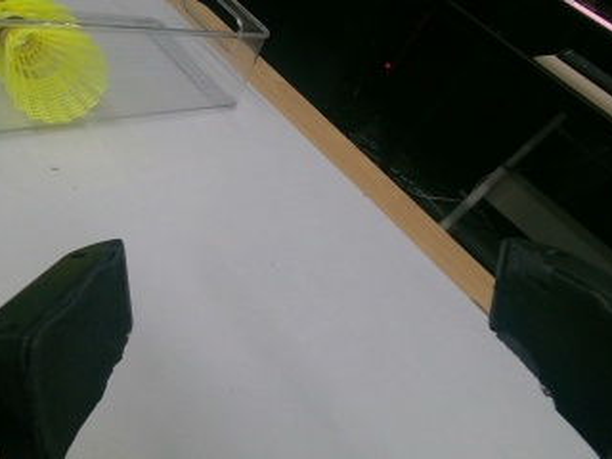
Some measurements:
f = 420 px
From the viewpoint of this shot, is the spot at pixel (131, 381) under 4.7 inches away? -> No
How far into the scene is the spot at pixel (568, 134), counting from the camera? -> Roughly 1396 millimetres
